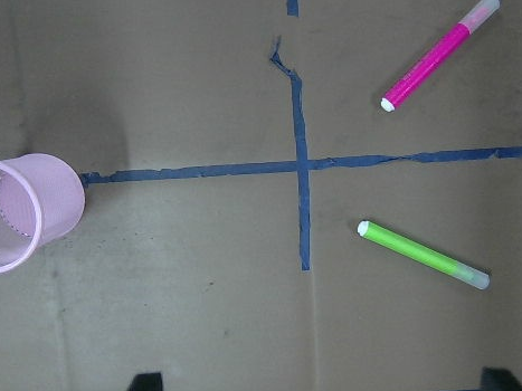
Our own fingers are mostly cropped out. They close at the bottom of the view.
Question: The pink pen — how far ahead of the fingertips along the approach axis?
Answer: 30.9 centimeters

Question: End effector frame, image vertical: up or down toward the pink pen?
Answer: up

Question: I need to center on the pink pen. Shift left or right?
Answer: right

